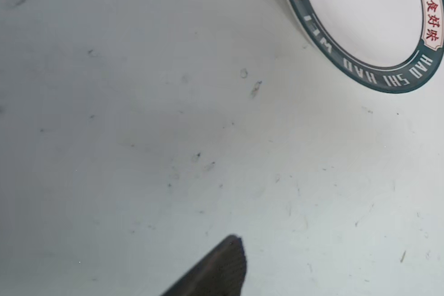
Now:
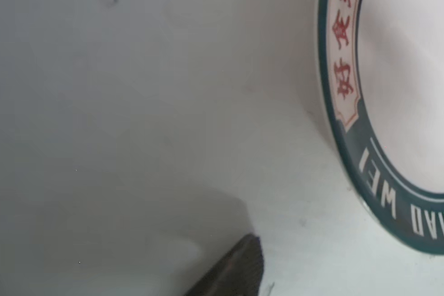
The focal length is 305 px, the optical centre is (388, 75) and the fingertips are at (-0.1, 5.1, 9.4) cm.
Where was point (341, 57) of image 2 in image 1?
out of view
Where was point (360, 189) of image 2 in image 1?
[305, 27]
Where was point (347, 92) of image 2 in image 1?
out of view
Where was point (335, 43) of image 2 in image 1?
out of view
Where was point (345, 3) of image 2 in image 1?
out of view
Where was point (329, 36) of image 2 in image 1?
out of view
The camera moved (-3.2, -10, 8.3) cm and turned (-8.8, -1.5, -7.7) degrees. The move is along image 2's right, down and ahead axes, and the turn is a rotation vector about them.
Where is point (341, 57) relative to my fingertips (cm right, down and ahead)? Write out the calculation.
In image 1: out of view, so can't triangulate
Estimated depth ≈ 10.7 cm
Right of the camera = (x − centre x) × depth ÷ focal length = (341 − 388) × 10.7 ÷ 305 = -1.6 cm
Down from the camera = (y − centre y) × depth ÷ focal length = (57 − 75) × 10.7 ÷ 305 = -0.6 cm
From the fingertips = (right, down, depth) − fingertips = (-1.6, -0.6, 10.7) − (-0.1, 5.1, 9.4) = (-1.5, -5.7, 1.3) cm
Is that point where the fingertips would close? no
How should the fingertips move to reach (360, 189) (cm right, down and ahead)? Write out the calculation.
In image 1: (305, 27)
Lens distortion: small
With the camera's turn undone = (305, 27) rotated by (8.8, 1.5, 7.7) degrees = (321, -33)
Parallax in y = -33 − 189 = -222 px
Pixels from centre = -33 − 75 = -108 px
Depth = (focal length × move down − pixels from centre × move ahead) ÷ parallax = (305 × (-10) − (-108) × 8.3) ÷ (-222) = (-3050 − (-896.4)) ÷ (-222) = -2153.6 ÷ (-222) = 9.7 cm
Right of the camera ≈ -0.9 cm
Down from the camera ≈ 3.4 cm
From the fingertips = (right, down, depth) − fingertips = (-0.9, 3.4, 9.7) − (-0.1, 5.1, 9.4) = (-0.8, -1.7, 0.3) cm
Is that point where the fingertips would close? maybe
